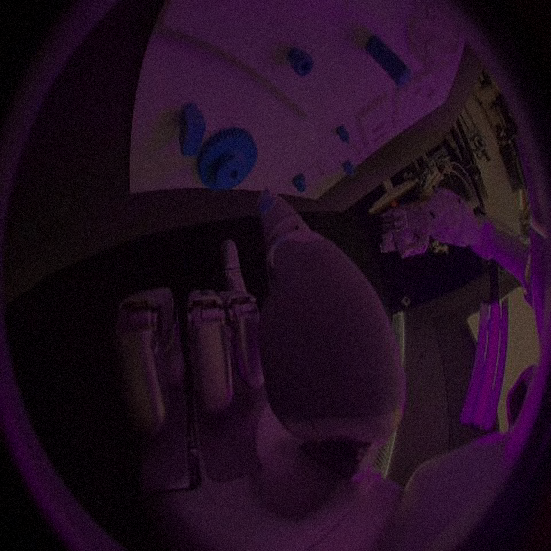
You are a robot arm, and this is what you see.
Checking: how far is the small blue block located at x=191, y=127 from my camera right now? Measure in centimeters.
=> Roughly 7 cm.
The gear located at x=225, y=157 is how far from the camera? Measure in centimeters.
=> 11 cm or so.
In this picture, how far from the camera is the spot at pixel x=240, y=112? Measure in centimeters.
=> Approximately 10 cm.
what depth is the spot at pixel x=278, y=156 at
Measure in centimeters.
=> It's about 17 cm away.
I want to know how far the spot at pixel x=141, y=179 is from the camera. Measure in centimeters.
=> It's about 9 cm away.
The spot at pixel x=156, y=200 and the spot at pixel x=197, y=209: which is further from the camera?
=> The spot at pixel x=197, y=209 is more distant.
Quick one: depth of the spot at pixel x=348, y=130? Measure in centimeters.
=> Approximately 17 cm.
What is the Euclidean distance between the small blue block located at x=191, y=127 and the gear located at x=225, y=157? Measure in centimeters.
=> That's roughly 5 cm.
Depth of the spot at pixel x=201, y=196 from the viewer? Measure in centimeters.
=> Its depth is about 17 cm.
